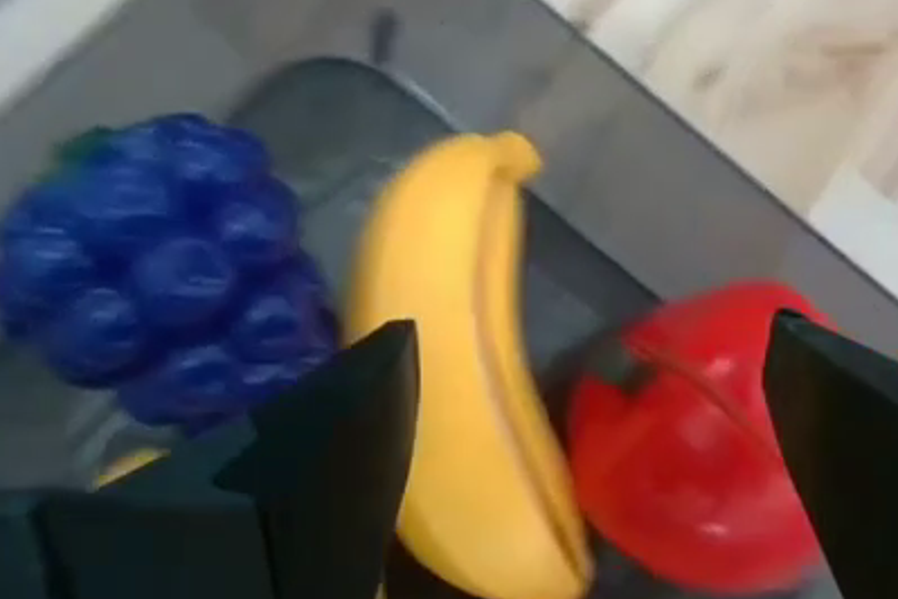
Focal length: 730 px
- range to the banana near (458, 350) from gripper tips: 2.8 cm.
